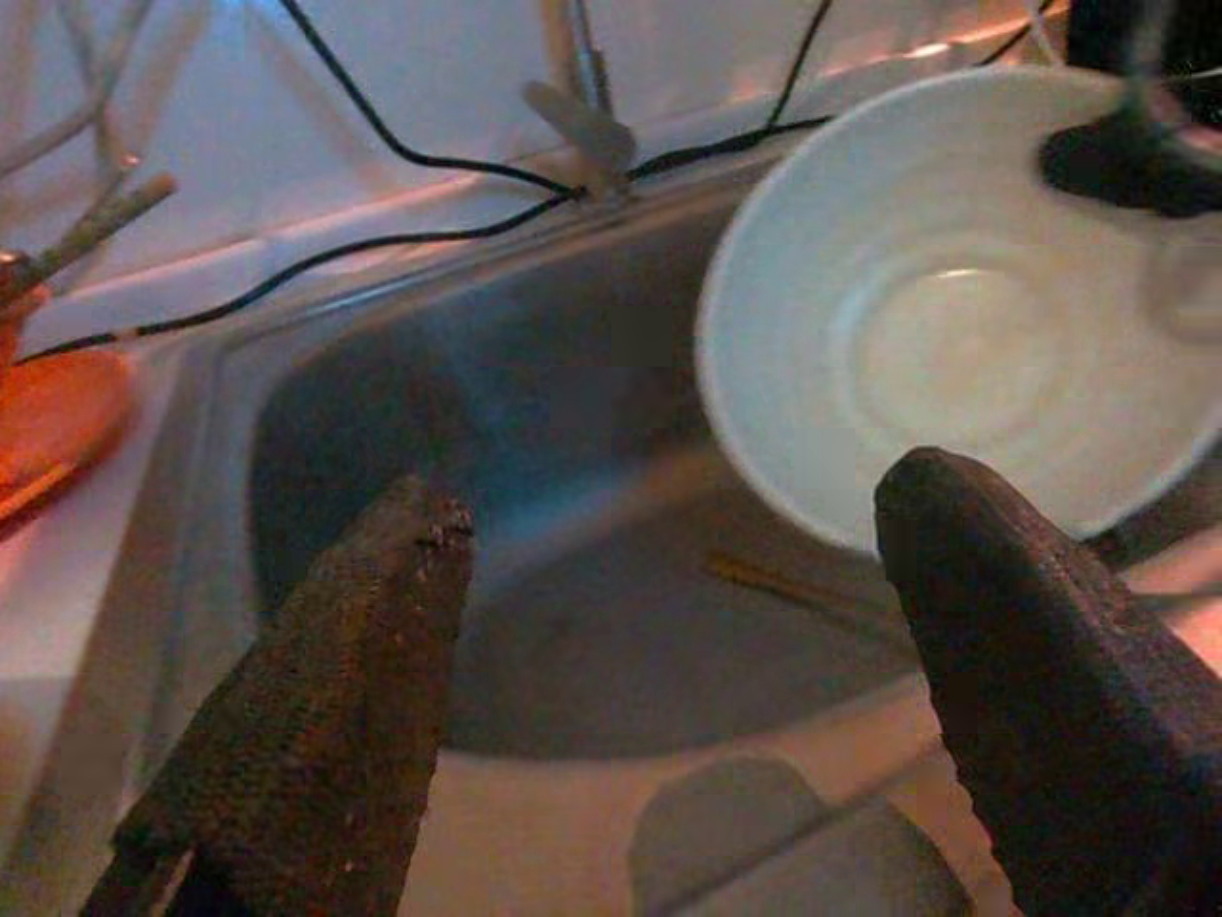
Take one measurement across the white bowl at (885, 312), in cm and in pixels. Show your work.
Real size: about 15.5 cm
Edges: (699, 325), (1165, 293)
Apparent size = sqrt((1165 - 699)^2 + (325 - 293)^2) = 467 px
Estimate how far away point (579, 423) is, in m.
0.483
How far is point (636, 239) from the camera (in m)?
0.462
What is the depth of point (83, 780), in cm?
15.6
